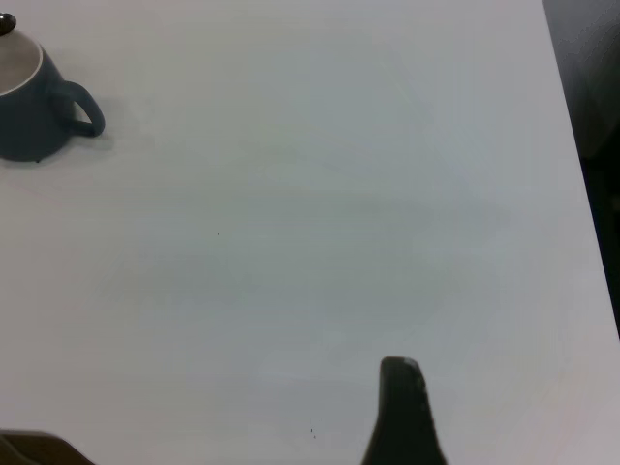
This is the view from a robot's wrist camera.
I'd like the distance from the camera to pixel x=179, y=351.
479 millimeters

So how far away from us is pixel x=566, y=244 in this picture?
531 millimeters

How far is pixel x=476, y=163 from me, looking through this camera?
569 millimeters

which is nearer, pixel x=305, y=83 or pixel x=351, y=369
pixel x=351, y=369

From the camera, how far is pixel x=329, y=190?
551 millimeters

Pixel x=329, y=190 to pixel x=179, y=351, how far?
199 millimeters

